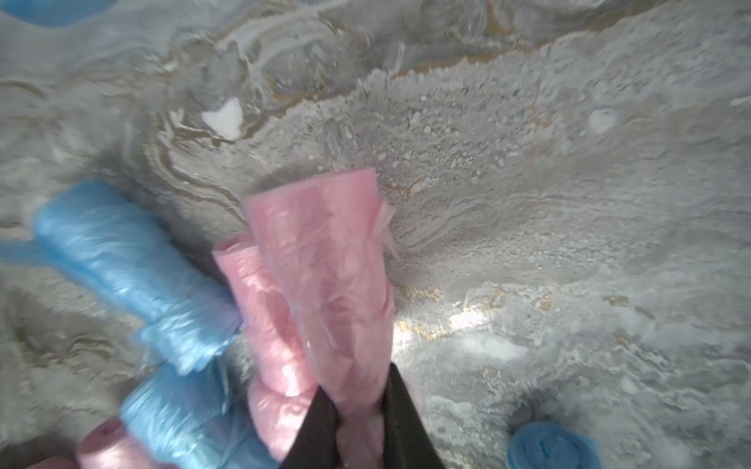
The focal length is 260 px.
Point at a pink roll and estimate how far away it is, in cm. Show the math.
Location: (272, 334)
Opposite edges: (234, 238), (295, 395)
Apparent size = √((295 - 234)² + (395 - 238)²) = 168 px
Actual size ≈ 7.1 cm
Distance = focal length × actual size / apparent size = 260 × 7.1 / 168 = 11.0 cm
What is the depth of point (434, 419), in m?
0.151
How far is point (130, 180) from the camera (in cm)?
14.4
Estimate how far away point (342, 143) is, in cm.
13.0
